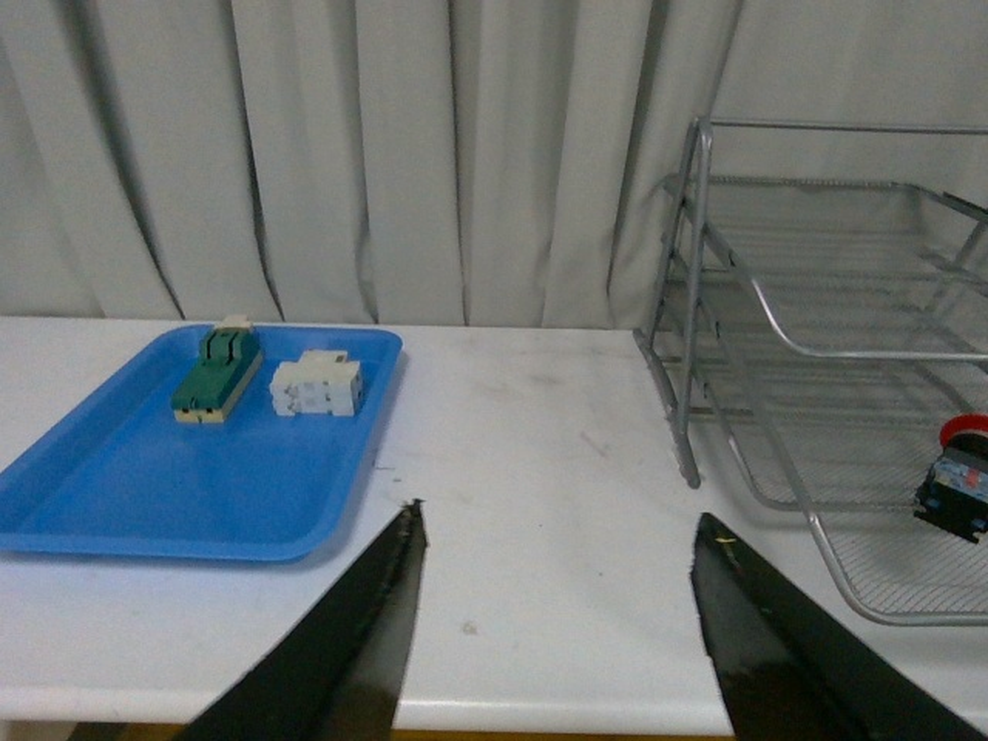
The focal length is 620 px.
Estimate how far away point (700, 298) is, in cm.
50.2
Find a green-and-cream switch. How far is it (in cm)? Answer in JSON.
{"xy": [215, 375], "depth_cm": 58.4}
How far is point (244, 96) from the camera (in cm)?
59.6
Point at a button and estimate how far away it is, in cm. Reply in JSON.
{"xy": [957, 482], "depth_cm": 33.2}
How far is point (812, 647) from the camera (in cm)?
7.0
